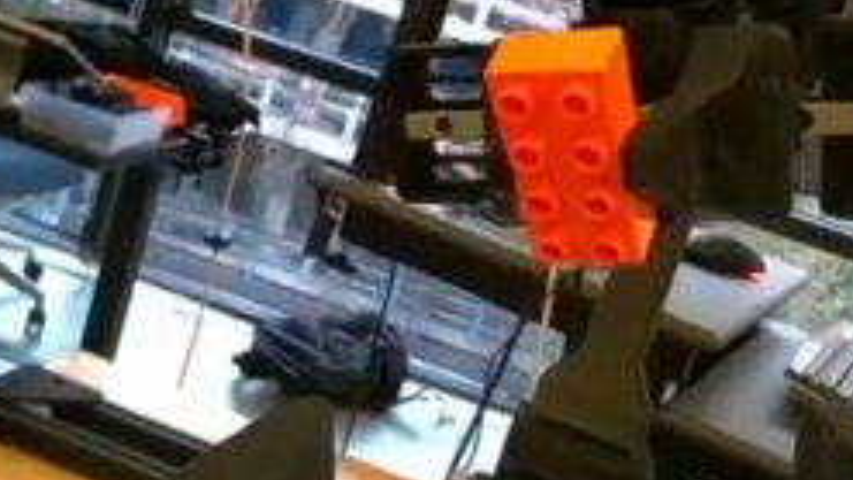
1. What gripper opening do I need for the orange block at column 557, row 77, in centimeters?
About 3.0 centimeters.
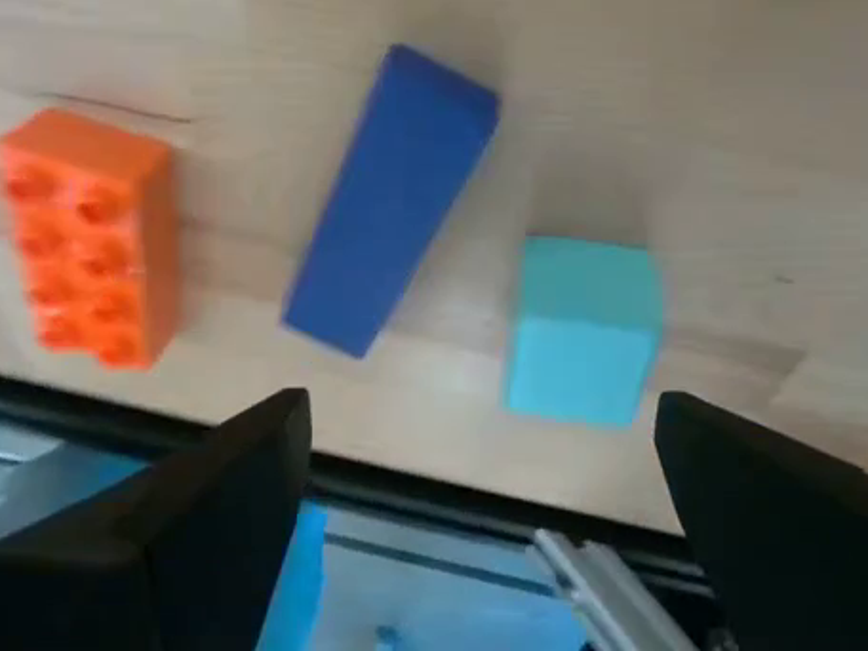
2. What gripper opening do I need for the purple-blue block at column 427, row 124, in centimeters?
About 2.3 centimeters.
